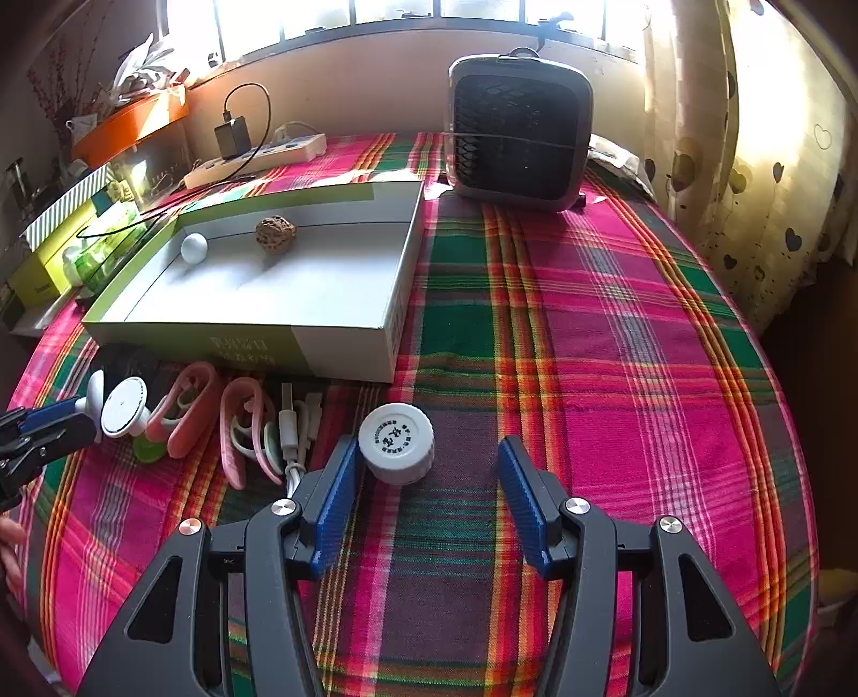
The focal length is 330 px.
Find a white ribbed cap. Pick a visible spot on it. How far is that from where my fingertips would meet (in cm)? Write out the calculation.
Where the fingertips would meet: at (429, 450), depth ≈ 12.9 cm
White ribbed cap: at (397, 451), depth ≈ 10.9 cm
Forward = object depth - fingertip depth = 10.9 - 12.9 = -2.0 cm
Right of the fingertips ≈ -1.1 cm
Down from the fingertips ≈ -0.5 cm
Total distance = sqrt(forward^2 + right^2 + down^2) = sqrt((-2.0)^2 + (-1.1)^2 + (-0.5)^2) = 2.3 cm
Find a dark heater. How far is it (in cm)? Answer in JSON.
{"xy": [518, 140], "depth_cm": 20.0}
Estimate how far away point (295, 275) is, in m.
0.199
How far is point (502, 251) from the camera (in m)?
0.210
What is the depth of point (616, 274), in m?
0.198
